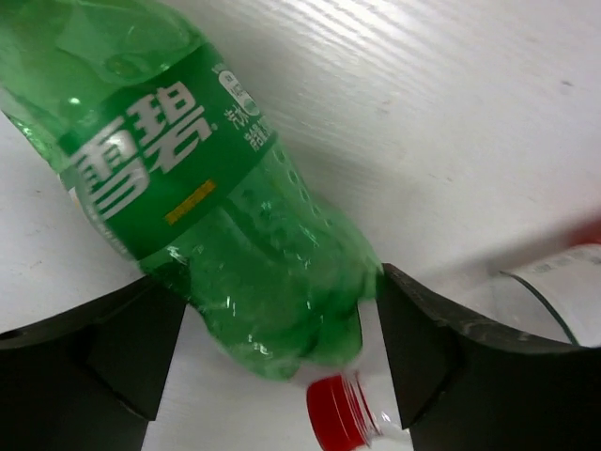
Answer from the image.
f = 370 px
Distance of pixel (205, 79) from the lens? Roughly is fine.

9 cm

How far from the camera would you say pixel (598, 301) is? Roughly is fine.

13 cm

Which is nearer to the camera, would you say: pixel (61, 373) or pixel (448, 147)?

pixel (61, 373)

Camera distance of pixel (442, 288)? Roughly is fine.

18 cm

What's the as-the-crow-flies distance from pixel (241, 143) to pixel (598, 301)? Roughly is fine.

13 cm

